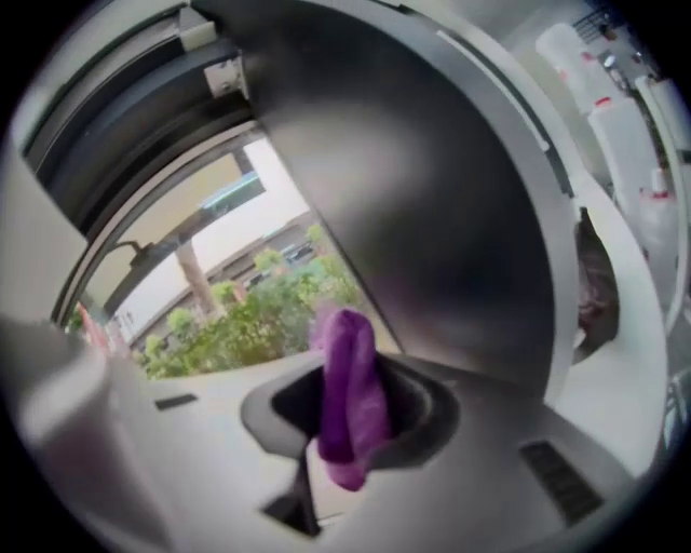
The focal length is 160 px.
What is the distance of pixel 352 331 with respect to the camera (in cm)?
9.5

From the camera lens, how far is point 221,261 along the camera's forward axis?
0.353 feet

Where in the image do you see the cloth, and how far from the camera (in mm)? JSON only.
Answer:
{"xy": [348, 379], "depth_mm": 82}

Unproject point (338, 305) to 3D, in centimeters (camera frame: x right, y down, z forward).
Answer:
(-0.7, 2.4, 12.2)

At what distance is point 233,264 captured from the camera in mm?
109

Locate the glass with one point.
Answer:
[217,304]

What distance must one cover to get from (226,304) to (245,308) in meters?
0.017

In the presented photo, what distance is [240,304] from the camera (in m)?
0.112

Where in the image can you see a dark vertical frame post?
(432, 217)

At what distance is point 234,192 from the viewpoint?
0.346ft

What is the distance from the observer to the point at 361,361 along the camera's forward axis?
0.280ft

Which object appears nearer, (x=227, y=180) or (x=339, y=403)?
(x=339, y=403)

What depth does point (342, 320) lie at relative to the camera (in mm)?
97

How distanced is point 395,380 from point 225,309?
0.130 meters

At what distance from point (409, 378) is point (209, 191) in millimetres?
185

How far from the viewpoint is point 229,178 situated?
0.104 meters

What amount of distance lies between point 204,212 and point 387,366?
17.1 cm

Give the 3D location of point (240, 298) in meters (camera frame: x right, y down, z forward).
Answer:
(-0.083, 0.019, 0.111)

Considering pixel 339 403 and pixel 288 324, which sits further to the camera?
pixel 288 324
